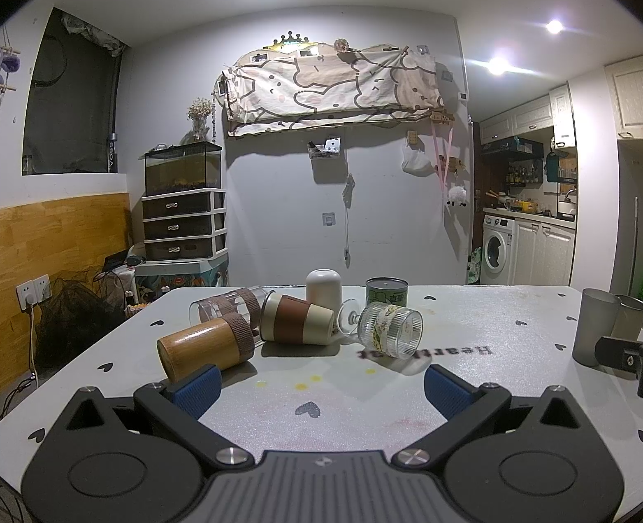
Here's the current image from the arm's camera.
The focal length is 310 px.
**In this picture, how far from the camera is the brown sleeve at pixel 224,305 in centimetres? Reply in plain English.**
Relative to the camera, the brown sleeve at pixel 224,305 sits at a depth of 46.5 cm.

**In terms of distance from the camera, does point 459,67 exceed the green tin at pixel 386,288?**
Yes

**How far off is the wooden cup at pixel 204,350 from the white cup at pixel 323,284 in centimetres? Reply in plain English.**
Measured in 3D, the distance from the white cup at pixel 323,284 to the wooden cup at pixel 204,350 is 22.3 cm.

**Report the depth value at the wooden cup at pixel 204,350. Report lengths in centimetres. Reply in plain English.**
As far as I can tell, the wooden cup at pixel 204,350 is 35.5 cm from the camera.

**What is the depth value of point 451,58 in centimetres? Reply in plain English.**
Measured from the camera, point 451,58 is 114.9 cm away.

